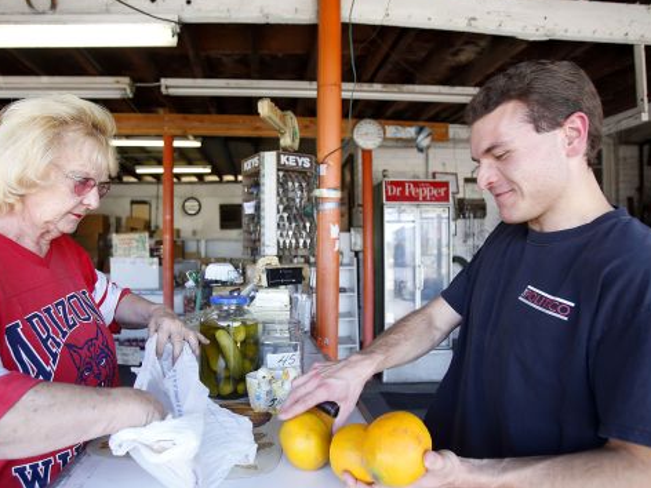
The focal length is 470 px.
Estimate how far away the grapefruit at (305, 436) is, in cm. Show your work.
Endpoints: (312, 409), (311, 471)
Actual size ≈ 14.1 cm
Apparent size = √((312 - 311)² + (471 - 409)²) = 62 px
Distance from the camera = focal length × actual size / apparent size = 470 × 14.1 / 62 = 106.9 cm
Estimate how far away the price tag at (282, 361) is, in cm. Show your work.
Endpoints: (264, 361), (300, 359)
Actual size ≈ 12.1 cm
Apparent size = √((300 - 264)² + (361 - 359)²) = 36 px
Distance from the camera = focal length × actual size / apparent size = 470 × 12.1 / 36 = 158.0 cm
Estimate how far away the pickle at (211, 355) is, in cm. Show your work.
Endpoints: (214, 342), (212, 371)
Actual size ≈ 10.0 cm
Apparent size = √((214 - 212)² + (371 - 342)²) = 29 px
Distance from the camera = focal length × actual size / apparent size = 470 × 10.0 / 29 = 162.1 cm
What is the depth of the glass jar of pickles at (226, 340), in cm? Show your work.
Endpoints: (229, 295), (229, 398)
Actual size ≈ 35.8 cm
Apparent size = 398 - 295 = 103 px
Distance from the camera = focal length × actual size / apparent size = 470 × 35.8 / 103 = 163.4 cm
